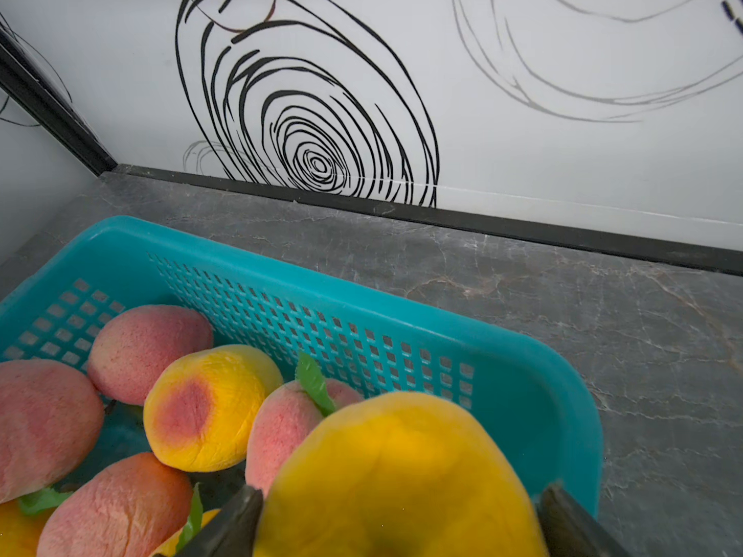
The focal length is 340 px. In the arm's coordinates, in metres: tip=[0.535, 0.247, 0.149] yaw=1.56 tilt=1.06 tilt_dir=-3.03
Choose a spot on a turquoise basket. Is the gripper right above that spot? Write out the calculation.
Turquoise basket: pixel (383, 342)
Spot straight below the gripper: (403, 467)
Offset right in the picture ≈ -0.025 m
Offset up in the picture ≈ 0.061 m
Picture right, in the arm's axes = (cos(yaw), sin(yaw)) = (cos(1.56), sin(1.56)) = (0.011, 1.000)
Picture up, in the arm's axes = (-sin(yaw), cos(yaw)) = (-1.000, 0.011)
Move = offset right × picture right + offset up × picture up = -0.025 × (0.011, 1.000) + 0.061 × (-1.000, 0.011) = (-0.061, -0.024) m
Goal = tip + move = (0.535, 0.247) + (-0.061, -0.024) = (0.474, 0.223) m
Length of the move = √((-0.061)² + (-0.024)²) = 0.066 m
Lined up (within 0.02 m)? 0.066 ≥ 0.02, so no
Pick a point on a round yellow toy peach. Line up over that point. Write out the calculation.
Round yellow toy peach: pixel (205, 397)
Spot straight below the gripper: (403, 467)
Offset right in the picture ≈ -0.129 m
Offset up in the picture ≈ 0.041 m
Picture right, in the arm's axes = (cos(yaw), sin(yaw)) = (cos(1.56), sin(1.56)) = (0.011, 1.000)
Picture up, in the arm's axes = (-sin(yaw), cos(yaw)) = (-1.000, 0.011)
Move = offset right × picture right + offset up × picture up = -0.129 × (0.011, 1.000) + 0.041 × (-1.000, 0.011) = (-0.042, -0.129) m
Goal = tip + move = (0.535, 0.247) + (-0.042, -0.129) = (0.493, 0.118) m
Length of the move = √((-0.042)² + (-0.129)²) = 0.136 m
Lined up before moving (within 0.02 m)? 0.136 ≥ 0.02, so no
